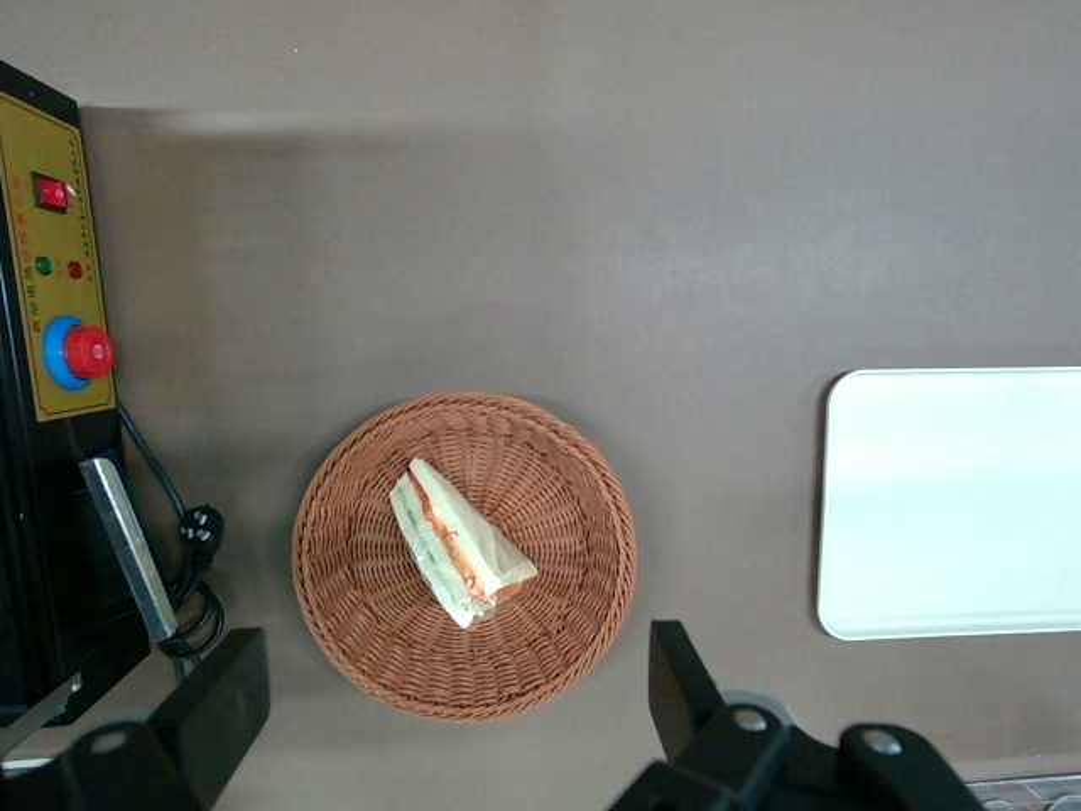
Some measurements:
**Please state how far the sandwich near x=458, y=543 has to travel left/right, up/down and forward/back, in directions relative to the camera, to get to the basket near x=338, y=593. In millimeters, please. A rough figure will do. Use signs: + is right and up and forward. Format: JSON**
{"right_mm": -116, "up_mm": -59, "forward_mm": 69}

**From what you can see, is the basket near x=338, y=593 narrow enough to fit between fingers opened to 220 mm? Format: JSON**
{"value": false}

